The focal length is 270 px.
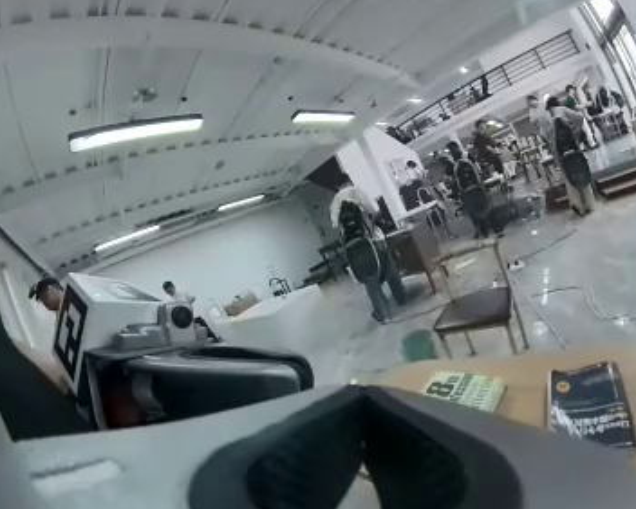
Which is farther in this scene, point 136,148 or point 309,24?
point 136,148

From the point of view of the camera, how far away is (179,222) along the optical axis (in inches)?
198.37

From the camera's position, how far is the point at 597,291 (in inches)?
48.41

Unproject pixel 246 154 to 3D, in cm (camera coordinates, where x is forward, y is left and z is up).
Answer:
(442.8, 121.7, 166.1)

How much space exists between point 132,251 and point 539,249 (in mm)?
6224

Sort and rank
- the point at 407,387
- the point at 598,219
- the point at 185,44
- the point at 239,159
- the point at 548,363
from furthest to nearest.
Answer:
the point at 239,159 → the point at 598,219 → the point at 185,44 → the point at 407,387 → the point at 548,363

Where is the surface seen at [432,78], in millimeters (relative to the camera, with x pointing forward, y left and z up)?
(3687, -1765, 2870)

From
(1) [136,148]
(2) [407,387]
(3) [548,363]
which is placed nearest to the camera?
(3) [548,363]

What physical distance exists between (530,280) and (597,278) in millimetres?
578

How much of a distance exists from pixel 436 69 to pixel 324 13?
253.3cm

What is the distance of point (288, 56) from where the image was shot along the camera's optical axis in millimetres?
2264

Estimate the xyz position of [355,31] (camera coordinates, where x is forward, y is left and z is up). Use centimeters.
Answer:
(238.5, -31.3, 235.3)

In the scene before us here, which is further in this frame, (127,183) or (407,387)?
(127,183)

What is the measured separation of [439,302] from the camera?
250.2 centimetres

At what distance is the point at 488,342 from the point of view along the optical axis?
1582mm

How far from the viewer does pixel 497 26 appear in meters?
2.651

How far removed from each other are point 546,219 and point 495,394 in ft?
11.959

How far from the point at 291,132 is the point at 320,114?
1.182m

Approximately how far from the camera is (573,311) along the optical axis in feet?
4.078

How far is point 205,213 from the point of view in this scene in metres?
5.159

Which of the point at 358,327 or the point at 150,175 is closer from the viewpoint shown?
the point at 358,327

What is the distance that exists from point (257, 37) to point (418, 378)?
268.1cm

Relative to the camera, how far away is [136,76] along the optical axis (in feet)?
6.213
